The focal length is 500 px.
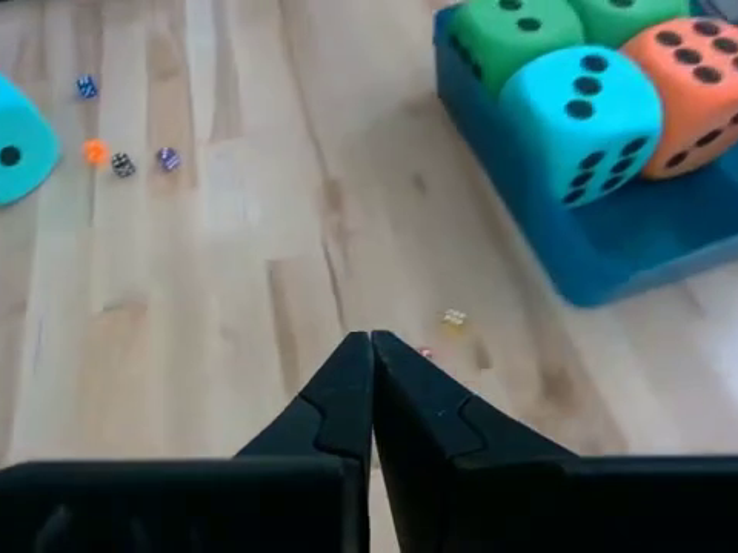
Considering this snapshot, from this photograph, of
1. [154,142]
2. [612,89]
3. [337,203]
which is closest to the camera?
[612,89]

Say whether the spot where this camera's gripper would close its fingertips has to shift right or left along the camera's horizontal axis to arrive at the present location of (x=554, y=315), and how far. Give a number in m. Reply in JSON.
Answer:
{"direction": "right", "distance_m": 0.120}

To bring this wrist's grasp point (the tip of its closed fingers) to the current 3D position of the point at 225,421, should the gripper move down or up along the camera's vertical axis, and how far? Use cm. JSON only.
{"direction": "down", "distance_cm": 7.3}

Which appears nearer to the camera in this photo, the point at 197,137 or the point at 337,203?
the point at 337,203

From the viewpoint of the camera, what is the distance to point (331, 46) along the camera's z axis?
47.6cm

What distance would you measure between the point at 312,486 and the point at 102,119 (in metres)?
0.493

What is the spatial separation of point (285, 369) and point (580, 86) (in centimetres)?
26.2

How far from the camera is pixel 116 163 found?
1.302ft

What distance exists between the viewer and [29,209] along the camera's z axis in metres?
0.387

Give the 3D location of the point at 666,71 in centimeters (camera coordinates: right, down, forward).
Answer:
(19.0, -13.2, 33.1)

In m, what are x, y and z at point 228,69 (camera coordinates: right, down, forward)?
(-0.134, -0.197, 0.464)

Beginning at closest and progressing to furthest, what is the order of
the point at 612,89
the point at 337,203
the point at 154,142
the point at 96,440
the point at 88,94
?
the point at 96,440, the point at 612,89, the point at 337,203, the point at 154,142, the point at 88,94

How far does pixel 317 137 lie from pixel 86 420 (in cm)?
27.5

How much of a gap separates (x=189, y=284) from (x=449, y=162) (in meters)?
0.223

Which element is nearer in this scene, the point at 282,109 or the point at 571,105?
the point at 571,105

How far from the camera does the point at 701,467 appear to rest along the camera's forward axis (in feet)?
0.121

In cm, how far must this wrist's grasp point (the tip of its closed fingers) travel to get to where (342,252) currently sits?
25.9

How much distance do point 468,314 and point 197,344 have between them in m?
0.184

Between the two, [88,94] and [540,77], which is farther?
[88,94]

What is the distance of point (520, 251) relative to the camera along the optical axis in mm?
365

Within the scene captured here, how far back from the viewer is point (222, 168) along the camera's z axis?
1.331 ft

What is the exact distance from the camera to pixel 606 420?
308 mm

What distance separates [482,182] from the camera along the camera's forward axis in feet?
1.298

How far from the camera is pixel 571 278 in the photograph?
0.332 metres

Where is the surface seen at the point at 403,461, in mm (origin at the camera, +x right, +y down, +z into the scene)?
(5, 28, 77)

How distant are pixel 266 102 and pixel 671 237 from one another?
339mm

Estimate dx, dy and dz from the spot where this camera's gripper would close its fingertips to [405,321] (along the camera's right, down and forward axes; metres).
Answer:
(0.021, 0.013, 0.229)
